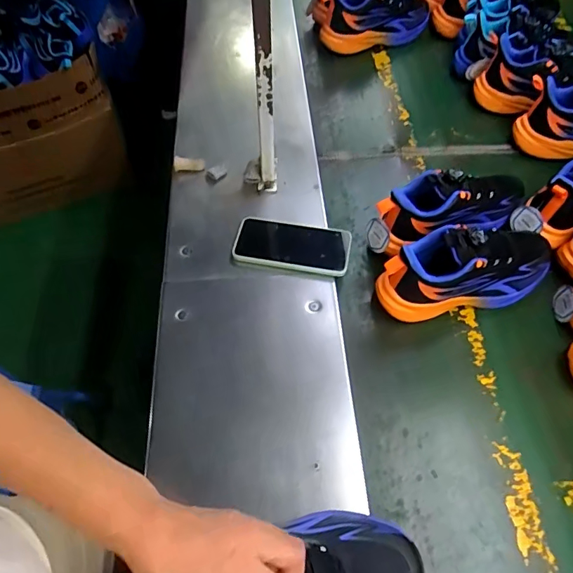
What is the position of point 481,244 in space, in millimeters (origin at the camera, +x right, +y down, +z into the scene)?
(235, -51, 547)

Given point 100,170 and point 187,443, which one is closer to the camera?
point 187,443

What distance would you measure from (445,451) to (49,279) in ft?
4.282

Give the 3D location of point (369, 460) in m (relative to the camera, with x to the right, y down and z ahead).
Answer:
(0.095, 0.199, 0.521)

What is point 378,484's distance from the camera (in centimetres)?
50.9

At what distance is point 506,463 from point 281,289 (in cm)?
34.2

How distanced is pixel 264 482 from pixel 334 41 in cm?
84.9

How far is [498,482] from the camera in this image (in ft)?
1.676

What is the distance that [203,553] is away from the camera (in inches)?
11.89

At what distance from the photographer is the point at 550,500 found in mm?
502

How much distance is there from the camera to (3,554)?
1.064 ft

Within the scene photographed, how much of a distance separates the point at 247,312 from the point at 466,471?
0.325 meters

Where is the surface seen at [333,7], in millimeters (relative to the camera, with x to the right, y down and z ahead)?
(94, -551, 896)

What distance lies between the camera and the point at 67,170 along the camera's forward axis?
4.768 ft

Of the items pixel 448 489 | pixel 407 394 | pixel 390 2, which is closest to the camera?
pixel 448 489

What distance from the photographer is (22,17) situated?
45.16 inches

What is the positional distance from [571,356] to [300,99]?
0.596 meters

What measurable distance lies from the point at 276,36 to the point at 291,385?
68.4 centimetres

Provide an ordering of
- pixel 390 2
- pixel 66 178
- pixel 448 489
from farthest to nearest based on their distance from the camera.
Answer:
1. pixel 66 178
2. pixel 390 2
3. pixel 448 489

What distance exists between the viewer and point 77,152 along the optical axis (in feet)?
4.649

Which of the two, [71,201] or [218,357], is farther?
[71,201]

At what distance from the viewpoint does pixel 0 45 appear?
45.34 inches

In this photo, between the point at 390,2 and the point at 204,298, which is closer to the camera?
the point at 204,298
